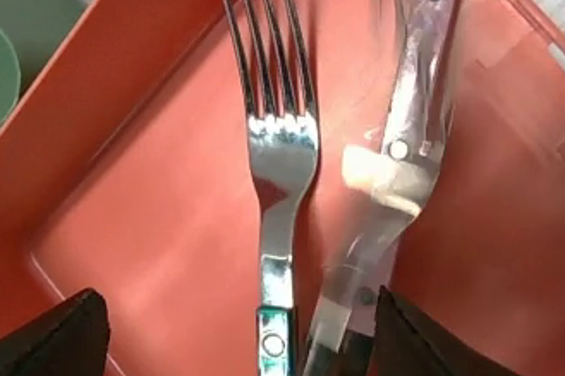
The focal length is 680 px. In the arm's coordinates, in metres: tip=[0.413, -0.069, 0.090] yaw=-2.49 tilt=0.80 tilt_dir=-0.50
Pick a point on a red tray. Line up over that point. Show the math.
Red tray: at (564, 248)
Spot straight below the gripper: (339, 247)
Gap right in the picture ≈ 0.068 m
Gap up in the picture ≈ 0.005 m
Picture right, in the arm's axes = (cos(yaw), sin(yaw)) = (cos(-2.49), sin(-2.49)) = (-0.795, -0.606)
Picture up, in the arm's axes = (-sin(yaw), cos(yaw)) = (0.606, -0.795)
Move = gap right × picture right + gap up × picture up = 0.068 × (-0.795, -0.606) + 0.005 × (0.606, -0.795) = (-0.051, -0.045) m
Target = tip + move = (0.413, -0.069) + (-0.051, -0.045) = (0.362, -0.114) m
Length of the move = √((-0.051)² + (-0.045)²) = 0.068 m
Lined up to begin with (within 0.02 m)? 0.068 ≥ 0.02, so no
